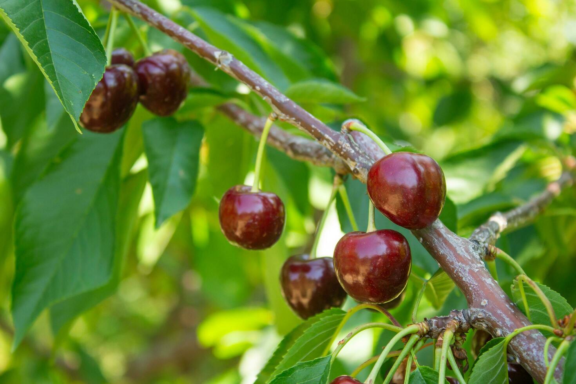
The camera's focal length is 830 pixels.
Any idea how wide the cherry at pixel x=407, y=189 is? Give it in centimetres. 2.5cm
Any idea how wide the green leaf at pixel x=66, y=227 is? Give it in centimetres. 4.2cm
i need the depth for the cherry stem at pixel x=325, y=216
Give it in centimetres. 31.1cm
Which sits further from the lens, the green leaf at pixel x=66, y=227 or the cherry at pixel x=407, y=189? the green leaf
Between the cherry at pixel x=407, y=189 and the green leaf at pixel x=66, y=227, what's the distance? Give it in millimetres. 167mm
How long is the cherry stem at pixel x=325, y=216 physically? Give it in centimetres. 3.3cm
